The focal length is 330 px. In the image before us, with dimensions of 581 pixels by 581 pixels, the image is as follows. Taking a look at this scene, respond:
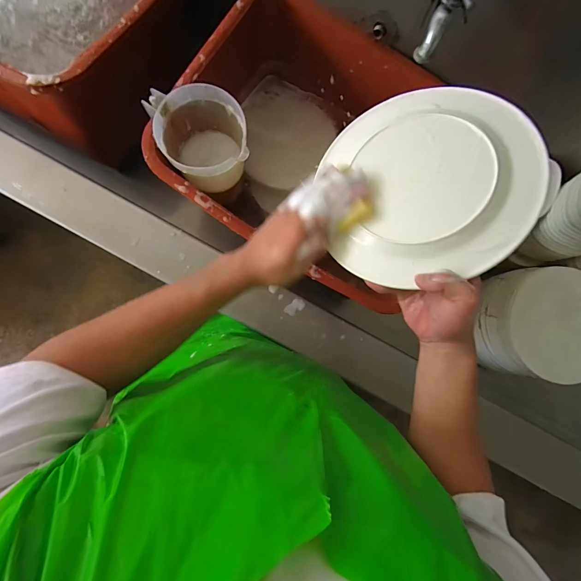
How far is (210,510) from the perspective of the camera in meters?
0.177

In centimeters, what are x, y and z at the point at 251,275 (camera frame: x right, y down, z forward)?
(-4.5, -1.8, 38.4)

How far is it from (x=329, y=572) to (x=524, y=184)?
1.171 feet

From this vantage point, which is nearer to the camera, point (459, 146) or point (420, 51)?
point (459, 146)

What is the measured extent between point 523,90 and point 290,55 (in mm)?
471

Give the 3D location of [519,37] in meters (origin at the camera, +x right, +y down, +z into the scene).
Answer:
(0.392, -0.432, 0.566)

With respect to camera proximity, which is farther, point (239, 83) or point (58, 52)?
point (239, 83)

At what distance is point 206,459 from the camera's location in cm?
20.7

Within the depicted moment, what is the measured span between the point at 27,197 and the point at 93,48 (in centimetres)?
30.3

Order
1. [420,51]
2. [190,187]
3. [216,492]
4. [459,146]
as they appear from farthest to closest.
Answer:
[190,187] → [420,51] → [459,146] → [216,492]

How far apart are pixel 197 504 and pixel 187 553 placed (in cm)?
2.3

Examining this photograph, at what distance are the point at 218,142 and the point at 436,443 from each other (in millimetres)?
622

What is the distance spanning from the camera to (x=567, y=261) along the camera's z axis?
2.434ft

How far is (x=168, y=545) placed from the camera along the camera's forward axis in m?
0.159

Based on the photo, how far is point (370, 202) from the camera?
362mm

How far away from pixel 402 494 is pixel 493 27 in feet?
2.493

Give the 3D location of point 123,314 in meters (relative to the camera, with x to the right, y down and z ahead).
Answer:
(-0.180, 0.026, 0.357)

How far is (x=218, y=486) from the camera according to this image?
0.624 feet

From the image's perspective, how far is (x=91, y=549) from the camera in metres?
0.150

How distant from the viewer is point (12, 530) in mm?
146

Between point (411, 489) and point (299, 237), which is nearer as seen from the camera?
point (411, 489)

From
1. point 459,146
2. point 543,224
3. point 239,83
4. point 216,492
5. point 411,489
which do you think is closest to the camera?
point 216,492

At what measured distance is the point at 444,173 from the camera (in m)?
0.353
